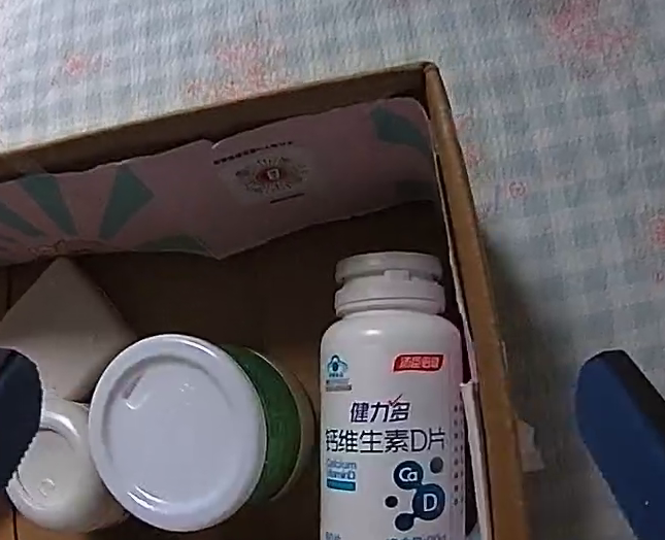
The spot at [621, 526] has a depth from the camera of 213 mm.
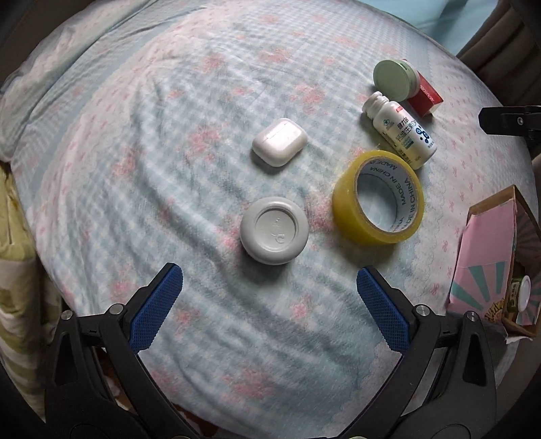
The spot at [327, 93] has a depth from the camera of 249 mm.
